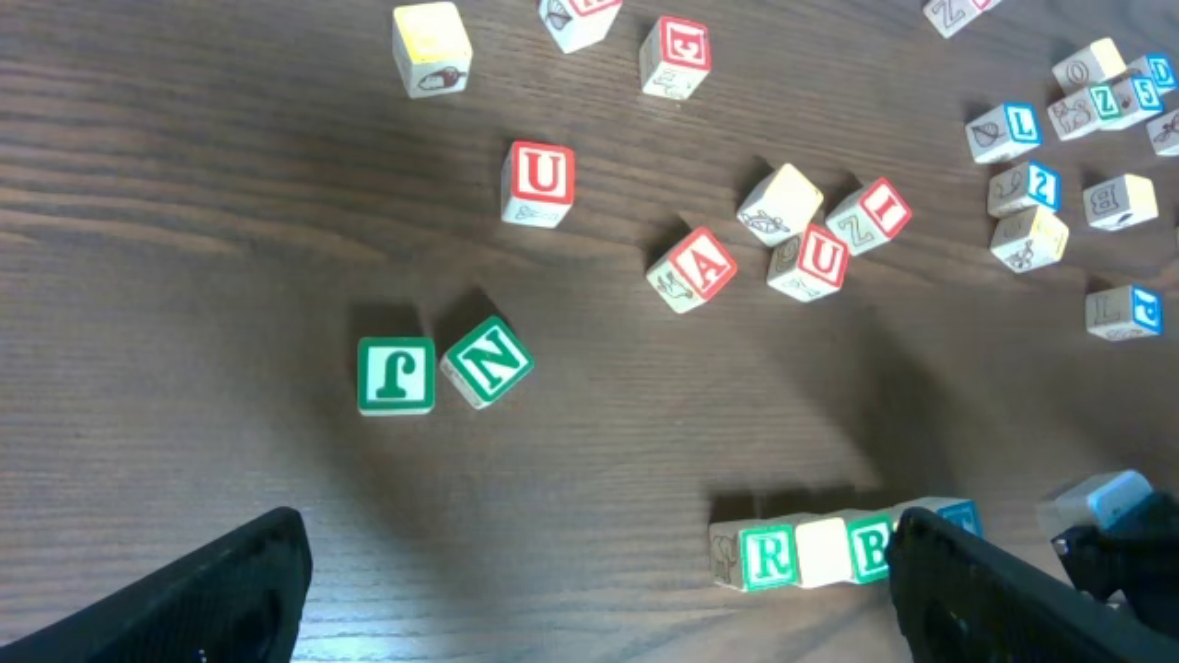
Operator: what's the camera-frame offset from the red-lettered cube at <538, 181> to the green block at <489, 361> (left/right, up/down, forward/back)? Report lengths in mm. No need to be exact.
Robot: left by 19 mm, down by 85 mm, back by 24 mm
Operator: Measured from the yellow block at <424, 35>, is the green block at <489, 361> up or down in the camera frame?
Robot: down
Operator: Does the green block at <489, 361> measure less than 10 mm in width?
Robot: no
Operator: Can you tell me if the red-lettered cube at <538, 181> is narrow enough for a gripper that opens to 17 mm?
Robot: no
